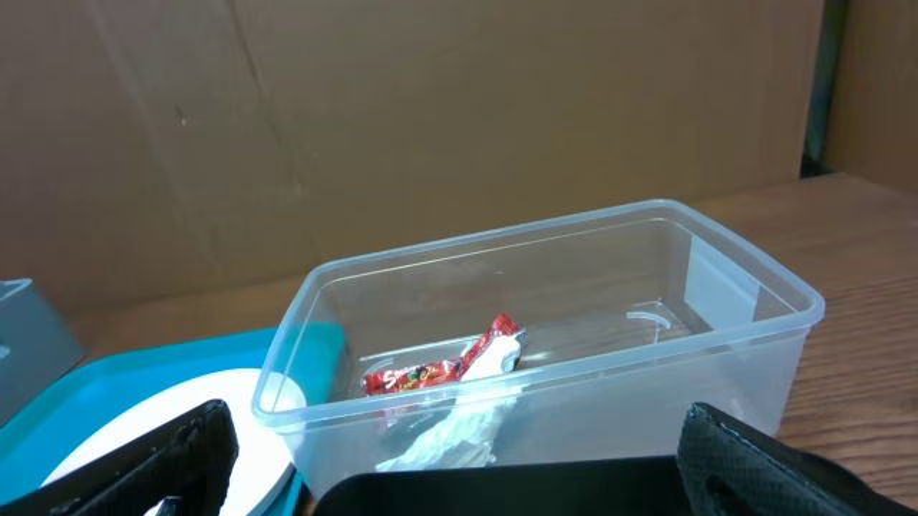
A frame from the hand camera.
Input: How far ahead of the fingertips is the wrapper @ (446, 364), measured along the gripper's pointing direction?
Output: Something like 22.6 cm.
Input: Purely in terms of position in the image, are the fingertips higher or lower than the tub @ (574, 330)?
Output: The fingertips are lower in the image.
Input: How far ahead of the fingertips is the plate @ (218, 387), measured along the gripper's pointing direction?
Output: Something like 24.0 cm.
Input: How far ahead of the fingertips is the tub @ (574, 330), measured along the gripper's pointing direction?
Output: Something like 27.7 cm.
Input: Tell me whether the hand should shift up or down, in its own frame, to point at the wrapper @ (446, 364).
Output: Go down.
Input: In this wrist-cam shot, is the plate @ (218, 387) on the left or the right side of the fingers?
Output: Hmm, left.
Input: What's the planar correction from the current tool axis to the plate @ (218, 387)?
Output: Move 20.3 cm to the left and 19.5 cm down.
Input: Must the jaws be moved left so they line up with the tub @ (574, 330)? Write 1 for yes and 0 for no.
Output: 0
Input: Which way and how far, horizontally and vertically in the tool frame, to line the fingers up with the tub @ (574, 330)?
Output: The sideways and vertical offset from the gripper's axis to the tub @ (574, 330) is 10.4 cm to the right and 16.0 cm down.
